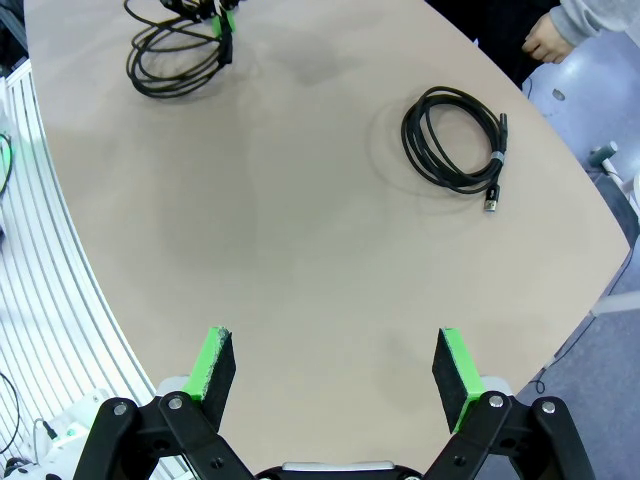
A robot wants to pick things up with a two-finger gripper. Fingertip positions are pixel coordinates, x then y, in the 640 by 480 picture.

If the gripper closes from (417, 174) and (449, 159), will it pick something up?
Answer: Yes

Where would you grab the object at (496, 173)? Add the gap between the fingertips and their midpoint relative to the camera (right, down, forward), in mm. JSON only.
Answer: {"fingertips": [[404, 103], [435, 125]], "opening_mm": 45, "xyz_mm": [119, -160, 403]}

